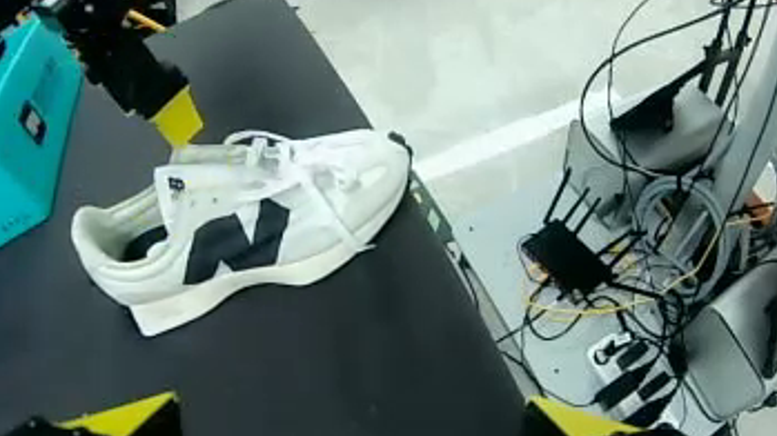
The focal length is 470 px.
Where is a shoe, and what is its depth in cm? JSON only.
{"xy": [268, 207], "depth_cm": 35.7}
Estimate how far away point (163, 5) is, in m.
2.822
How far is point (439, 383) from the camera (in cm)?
31.9
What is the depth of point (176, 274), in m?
0.352
